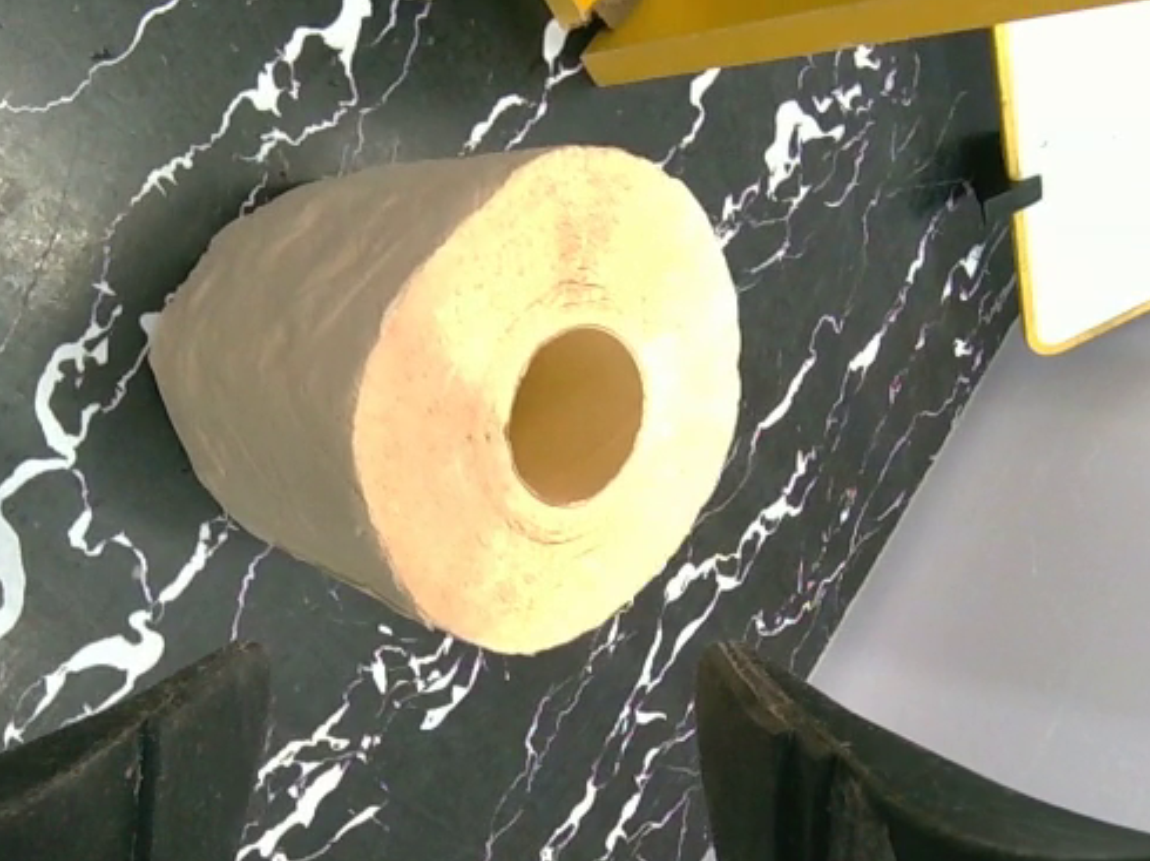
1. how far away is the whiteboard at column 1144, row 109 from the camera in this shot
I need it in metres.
0.457 metres
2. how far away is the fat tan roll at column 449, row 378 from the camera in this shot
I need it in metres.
0.179 metres
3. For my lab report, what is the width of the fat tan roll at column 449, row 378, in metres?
0.141 metres
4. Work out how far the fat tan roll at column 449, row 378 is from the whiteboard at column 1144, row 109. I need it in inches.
18.3 inches
